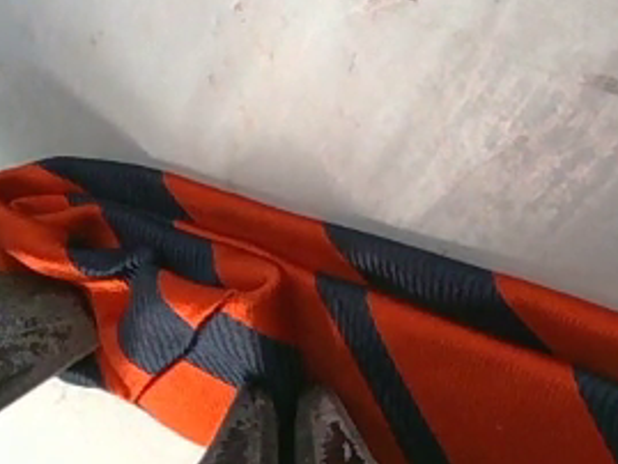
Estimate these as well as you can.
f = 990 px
Query: What is the Euclidean distance between the point at 398,93 and the point at 51,198 in cm? No need to be exact.
Result: 7
Query: Quick one: depth of the point at 437,460 in cm? No need to be exact.
Result: 13
Query: The point at 403,102 is how far from the camera in cm? No need to be exact.
Result: 12
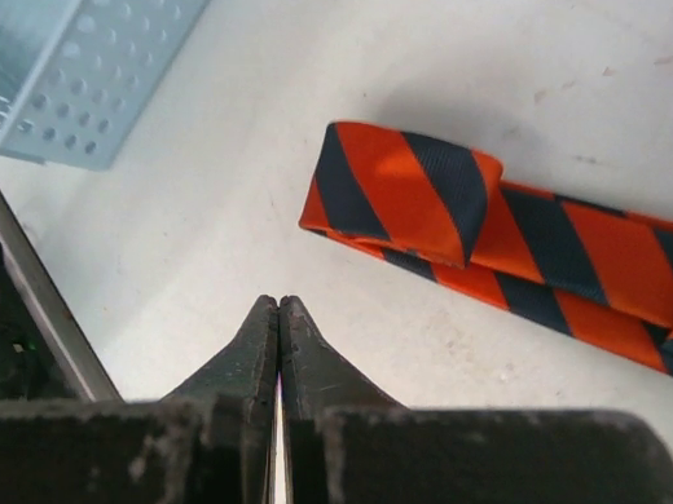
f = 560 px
Query: What is the Euclidean distance between the point at 470,211 and the point at 223,132 in cm? No need to be exact.
Result: 15
Query: Quick one: depth of the point at 577,264 in cm? No need to be exact.
Result: 23
Query: The point at 540,87 is how far from the camera in cm? No need to be exact.
Result: 25
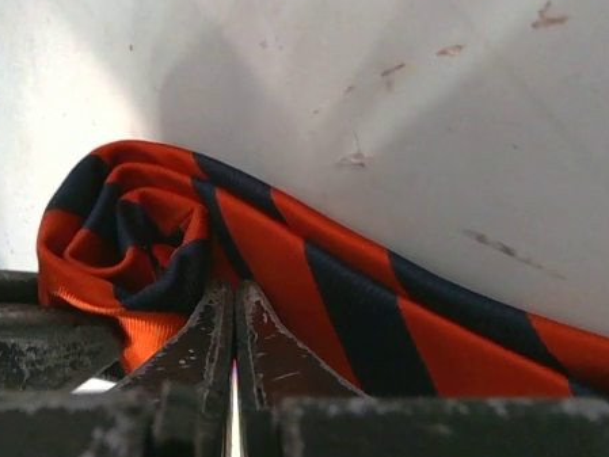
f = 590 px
Query: What is the Euclidean distance between the point at 513,128 and the point at 37,122 in cm? No need to be exact.
Result: 17
Query: Quick one: depth of the point at 544,190 in cm? No need to be exact.
Result: 10
Query: The point at 404,240 is how far from the camera in cm? No need to be exact.
Result: 12
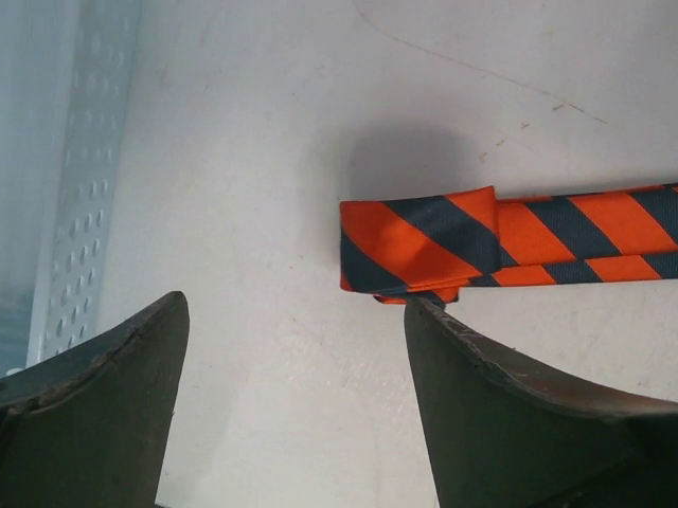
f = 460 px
Query: What is the Euclidean distance between the point at 239,437 and the point at 66,329 in cm? No need to be exact.
Result: 12
Query: Quick one: depth of the point at 409,202 in cm? No need to be exact.
Result: 21
Query: The point at 239,437 is how far from the camera in cm? No need to be exact.
Result: 27
